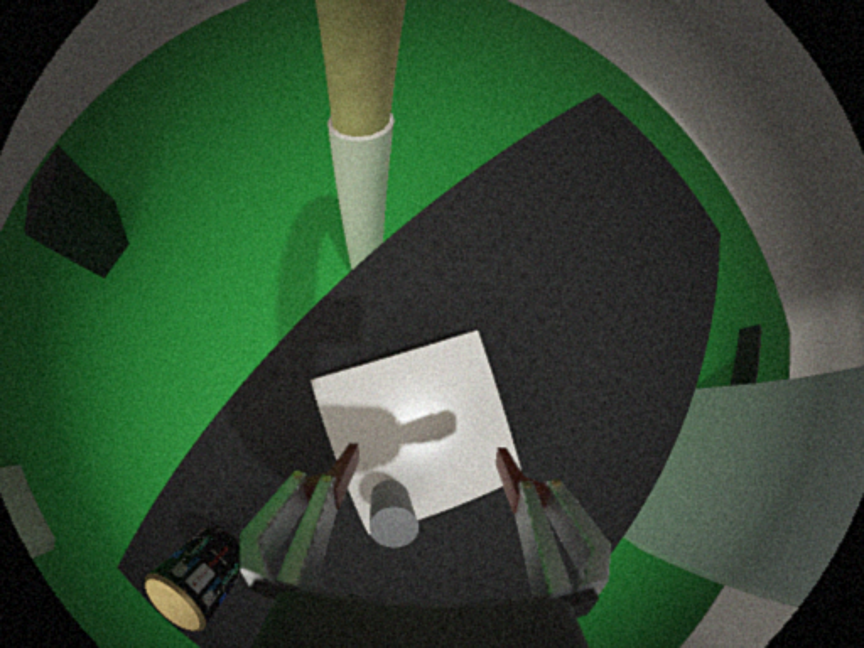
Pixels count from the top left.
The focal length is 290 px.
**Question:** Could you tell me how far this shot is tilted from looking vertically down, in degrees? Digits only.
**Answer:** 16

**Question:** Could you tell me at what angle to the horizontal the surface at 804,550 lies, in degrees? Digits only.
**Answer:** 90

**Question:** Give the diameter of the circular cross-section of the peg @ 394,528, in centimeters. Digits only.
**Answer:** 3

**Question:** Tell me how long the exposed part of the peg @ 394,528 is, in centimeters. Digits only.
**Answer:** 6

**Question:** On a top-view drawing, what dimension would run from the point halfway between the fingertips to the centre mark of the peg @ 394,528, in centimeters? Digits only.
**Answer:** 6

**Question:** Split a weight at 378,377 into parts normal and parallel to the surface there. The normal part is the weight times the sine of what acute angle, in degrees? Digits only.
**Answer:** 90

